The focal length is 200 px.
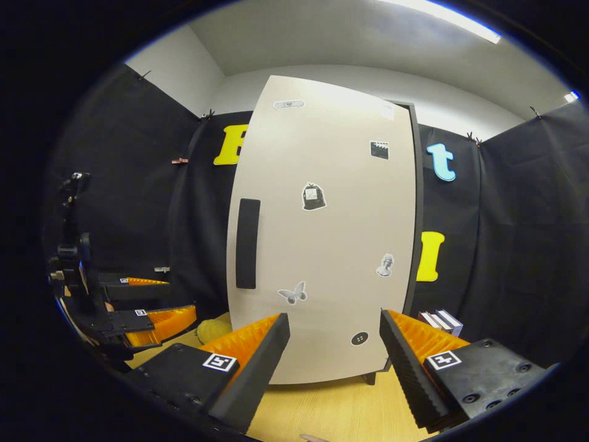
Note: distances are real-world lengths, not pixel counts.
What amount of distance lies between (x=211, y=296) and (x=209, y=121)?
104.7 cm

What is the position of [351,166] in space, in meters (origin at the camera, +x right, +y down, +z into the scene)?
(0.092, -0.103, 0.300)

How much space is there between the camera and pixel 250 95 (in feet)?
3.131

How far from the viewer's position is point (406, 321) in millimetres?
99

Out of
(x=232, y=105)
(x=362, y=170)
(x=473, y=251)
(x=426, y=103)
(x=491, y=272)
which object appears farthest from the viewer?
(x=232, y=105)

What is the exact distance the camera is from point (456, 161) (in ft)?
2.084

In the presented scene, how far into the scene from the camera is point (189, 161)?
0.865 meters

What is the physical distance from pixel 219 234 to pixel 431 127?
1.144 metres

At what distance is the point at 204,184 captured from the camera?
849 millimetres

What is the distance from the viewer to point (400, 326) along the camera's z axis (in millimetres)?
95

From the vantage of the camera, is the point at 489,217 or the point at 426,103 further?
the point at 426,103

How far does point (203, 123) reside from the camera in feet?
3.035

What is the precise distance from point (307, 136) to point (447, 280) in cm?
85.2

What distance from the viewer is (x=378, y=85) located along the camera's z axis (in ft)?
2.792

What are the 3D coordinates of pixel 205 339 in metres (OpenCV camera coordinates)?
(-0.322, 0.430, 0.488)

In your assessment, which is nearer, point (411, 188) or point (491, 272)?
point (411, 188)

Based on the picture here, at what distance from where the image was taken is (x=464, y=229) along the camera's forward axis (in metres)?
0.614

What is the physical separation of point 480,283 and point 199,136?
1632mm

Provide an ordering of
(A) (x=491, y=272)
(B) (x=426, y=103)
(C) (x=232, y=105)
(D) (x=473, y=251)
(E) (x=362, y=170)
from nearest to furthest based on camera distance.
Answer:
(E) (x=362, y=170) < (A) (x=491, y=272) < (D) (x=473, y=251) < (B) (x=426, y=103) < (C) (x=232, y=105)

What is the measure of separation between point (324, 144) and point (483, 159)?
0.936 metres

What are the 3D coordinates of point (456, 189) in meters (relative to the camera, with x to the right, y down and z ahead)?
(0.701, -0.166, 0.629)

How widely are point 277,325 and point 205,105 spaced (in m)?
1.433

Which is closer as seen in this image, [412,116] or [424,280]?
[412,116]
